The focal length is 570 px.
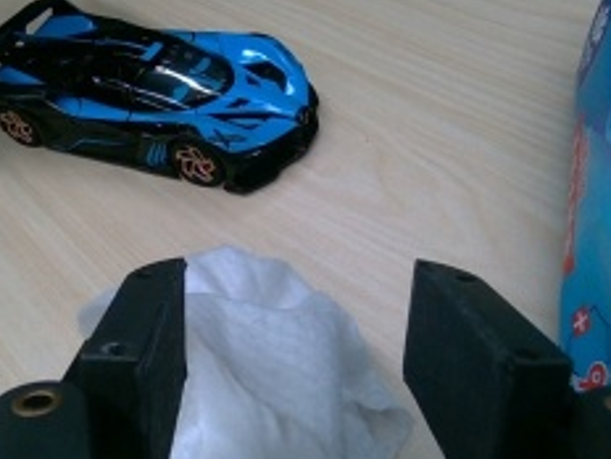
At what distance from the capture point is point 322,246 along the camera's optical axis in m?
0.195

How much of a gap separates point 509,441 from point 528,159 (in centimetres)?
15.8

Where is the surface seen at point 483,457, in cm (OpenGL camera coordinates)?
(2.3, -3.0, -7.6)

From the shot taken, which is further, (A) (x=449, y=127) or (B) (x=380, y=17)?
(B) (x=380, y=17)

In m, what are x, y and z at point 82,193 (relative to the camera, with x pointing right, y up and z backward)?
(-0.089, 0.014, -0.221)

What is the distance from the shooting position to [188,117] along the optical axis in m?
0.209

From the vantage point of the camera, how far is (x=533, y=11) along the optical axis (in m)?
0.275

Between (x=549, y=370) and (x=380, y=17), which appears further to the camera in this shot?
(x=380, y=17)

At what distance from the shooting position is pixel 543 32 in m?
0.264

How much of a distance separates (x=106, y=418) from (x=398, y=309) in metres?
0.121

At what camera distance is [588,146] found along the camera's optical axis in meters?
0.159

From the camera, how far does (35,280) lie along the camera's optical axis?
19.3 centimetres

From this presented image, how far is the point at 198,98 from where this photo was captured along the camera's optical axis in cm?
21.6

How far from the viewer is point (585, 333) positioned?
5.23 inches

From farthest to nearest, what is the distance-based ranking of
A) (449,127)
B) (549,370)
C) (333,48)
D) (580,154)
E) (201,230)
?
(333,48) > (449,127) > (201,230) > (580,154) > (549,370)

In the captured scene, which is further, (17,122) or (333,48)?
(333,48)

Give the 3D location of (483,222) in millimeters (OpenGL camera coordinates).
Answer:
(58, 2, -196)

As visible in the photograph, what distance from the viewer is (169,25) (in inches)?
11.82

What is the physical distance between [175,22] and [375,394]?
23.2cm

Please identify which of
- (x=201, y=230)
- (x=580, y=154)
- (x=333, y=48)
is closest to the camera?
(x=580, y=154)

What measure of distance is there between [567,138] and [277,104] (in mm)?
105

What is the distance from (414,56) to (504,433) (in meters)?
0.215

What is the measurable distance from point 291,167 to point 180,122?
4.5 cm
